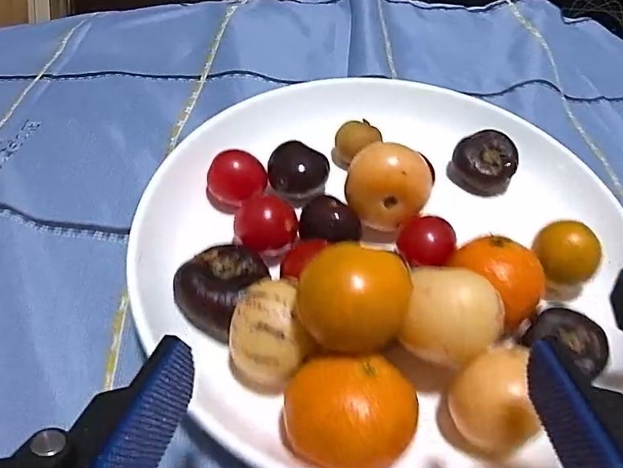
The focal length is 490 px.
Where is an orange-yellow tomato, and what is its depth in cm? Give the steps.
Position in the image: (355, 299)
Endpoints: (296, 286), (405, 313)
Span in the image = sqrt((405 - 296)**2 + (313 - 286)**2) = 112 px
Actual span ~ 3.8 cm
Depth = focal length * actual span / span in the image = 490 * 3.8 / 112 = 16.6 cm
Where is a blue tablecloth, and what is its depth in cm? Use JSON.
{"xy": [30, 184], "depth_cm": 26.3}
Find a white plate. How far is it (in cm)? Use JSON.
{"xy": [556, 189], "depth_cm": 28.4}
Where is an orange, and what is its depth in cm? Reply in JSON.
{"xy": [351, 414], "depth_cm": 14.8}
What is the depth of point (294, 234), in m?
0.226
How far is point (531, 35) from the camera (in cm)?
44.2
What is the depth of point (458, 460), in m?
0.176
